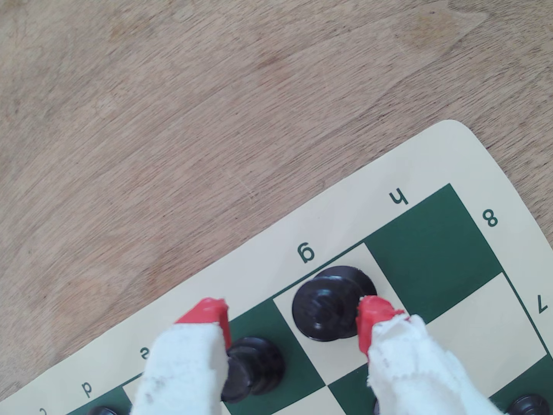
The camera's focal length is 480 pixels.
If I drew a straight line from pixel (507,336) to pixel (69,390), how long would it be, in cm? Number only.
18.1

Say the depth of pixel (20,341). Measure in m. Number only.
0.186

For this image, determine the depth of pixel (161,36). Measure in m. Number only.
0.196

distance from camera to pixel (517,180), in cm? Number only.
15.6

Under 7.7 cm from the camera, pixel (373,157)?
No.

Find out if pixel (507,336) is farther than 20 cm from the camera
No.

